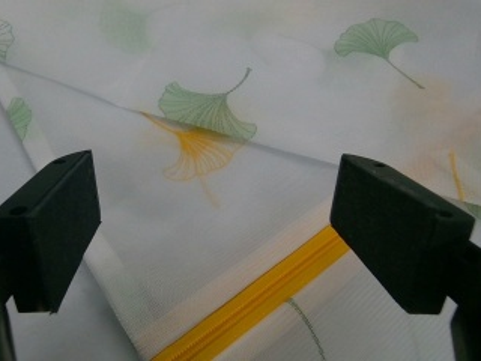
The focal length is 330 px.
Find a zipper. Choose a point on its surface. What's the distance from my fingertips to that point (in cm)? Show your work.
Where the fingertips would meet: pixel (208, 166), depth ≈ 10.8 cm
Zipper: pixel (259, 300), depth ≈ 12.4 cm
Forward = object depth − fingertip depth = 12.4 − 10.8 = 1.6 cm
Right of the fingertips ≈ 2.0 cm
Down from the fingertips ≈ 5.0 cm
Distance = √(forward² + right² + down²) = √(1.6² + 2.0² + 5.0²) = 5.6 cm
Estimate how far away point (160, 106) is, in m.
0.179
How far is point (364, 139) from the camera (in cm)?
16.9
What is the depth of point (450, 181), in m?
0.155
